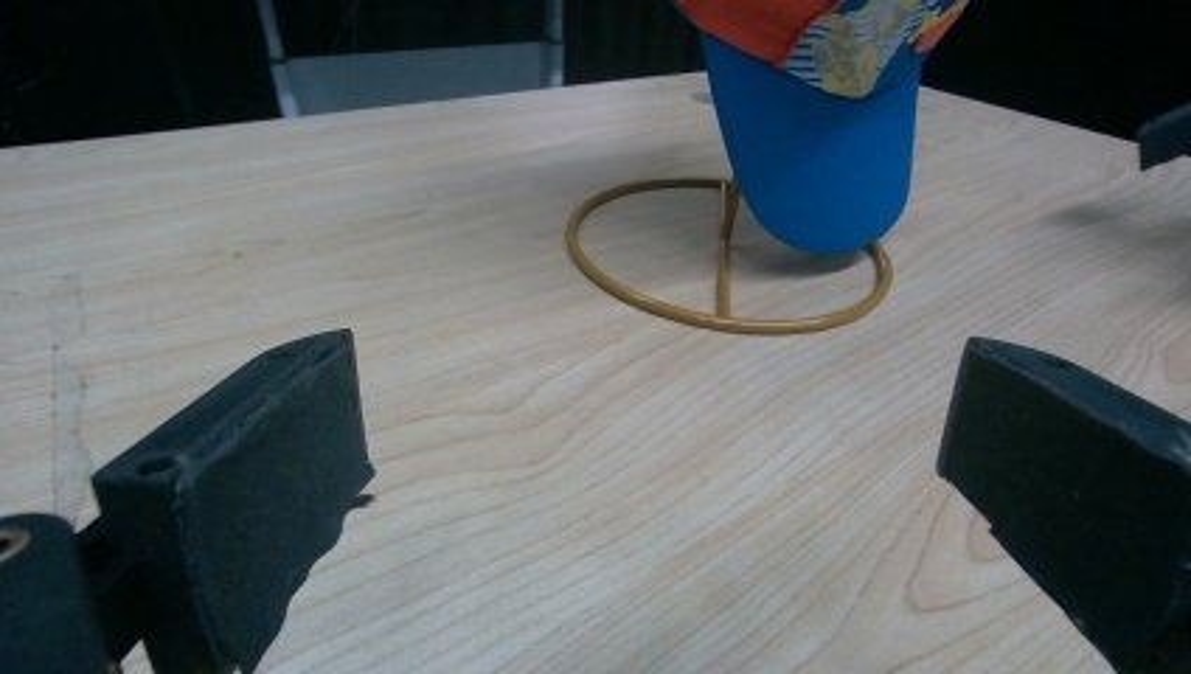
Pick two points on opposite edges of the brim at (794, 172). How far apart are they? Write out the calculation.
Actual size ≈ 6.3 cm
Edges: (782, 240), (810, 89)
Apparent size = √((810 - 782)² + (240 - 89)²) = 154 px
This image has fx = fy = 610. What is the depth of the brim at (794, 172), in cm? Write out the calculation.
Distance from the camera = focal length · actual size / apparent size = 610 · 6.3 / 154 = 25.0 cm
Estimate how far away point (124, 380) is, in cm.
20.6
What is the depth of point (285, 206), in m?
0.32
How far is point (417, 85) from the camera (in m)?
1.69
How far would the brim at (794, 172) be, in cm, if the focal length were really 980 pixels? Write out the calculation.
Distance from the camera = focal length · actual size / apparent size = 980 · 6.3 / 154 = 40.1 cm
